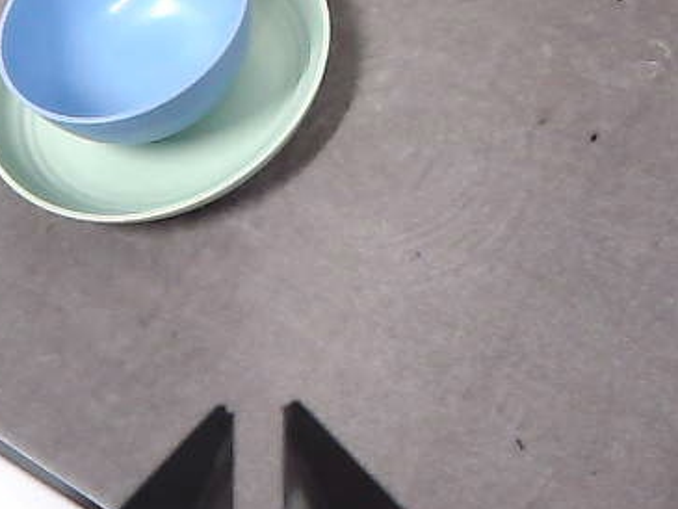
Prompt: Quick one: depth of the point at column 149, row 294 in centimetres? Return JSON.
Response: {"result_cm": 40.3}

Prompt: Quick one: depth of the point at column 272, row 407 in centimetres? Return JSON.
Response: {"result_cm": 36.8}

Prompt: Quick one: depth of the point at column 143, row 190 in centimetres? Return JSON.
Response: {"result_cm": 42.6}

Prompt: Quick one: depth of the point at column 175, row 179 in centimetres? Return JSON.
Response: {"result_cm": 42.3}

